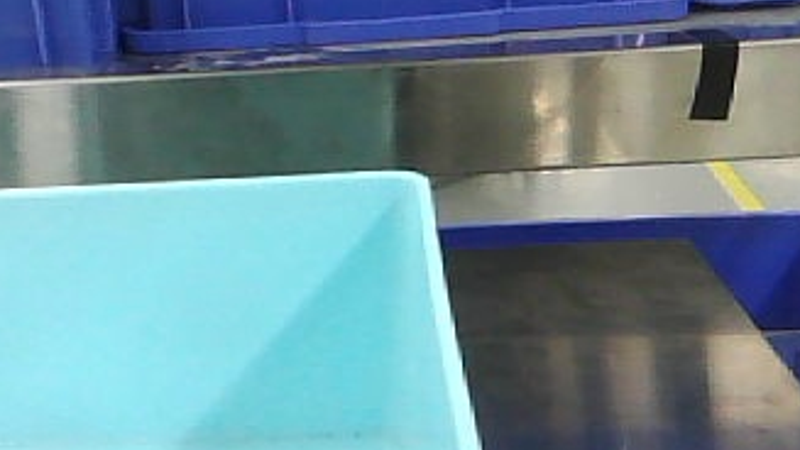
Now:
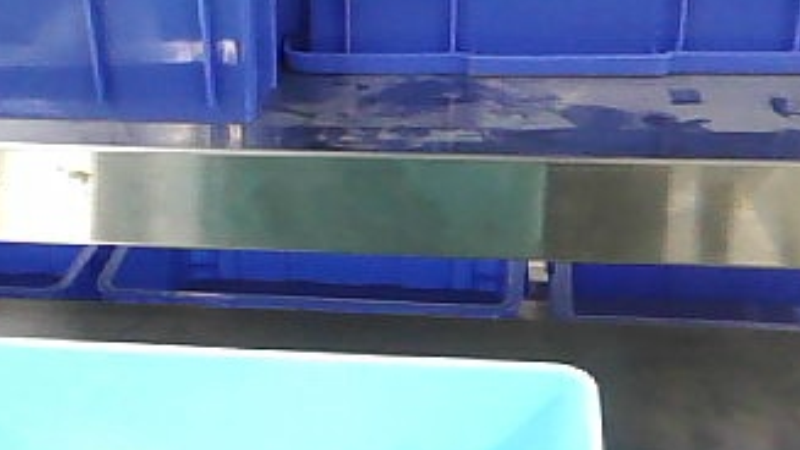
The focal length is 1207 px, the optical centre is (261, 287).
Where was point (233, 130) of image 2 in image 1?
[66, 73]
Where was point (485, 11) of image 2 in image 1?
out of view
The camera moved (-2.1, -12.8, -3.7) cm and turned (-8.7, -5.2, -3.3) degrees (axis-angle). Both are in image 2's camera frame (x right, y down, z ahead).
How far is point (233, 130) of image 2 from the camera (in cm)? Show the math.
Same point in image 1: (66, 73)
Lens distortion: small
With the camera's turn undone = (66, 73) rotated by (8.7, 5.2, 3.3) degrees = (190, -128)
Shift in y = -128 − 130 = -258 px
Pixels from centre = -128 − 287 = -415 px
Depth = (focal length × move down − pixels from centre × move ahead) / shift = (1207 × (-12.8) − (-415) × (-3.7)) / (-258) = (-15449.6 − 1535.5) / (-258) = -16985.1 / (-258) = 65.8 cm
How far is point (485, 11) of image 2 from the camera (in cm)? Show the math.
Same point in image 1: out of view, so can't triangulate
Depth ≈ 74.3 cm
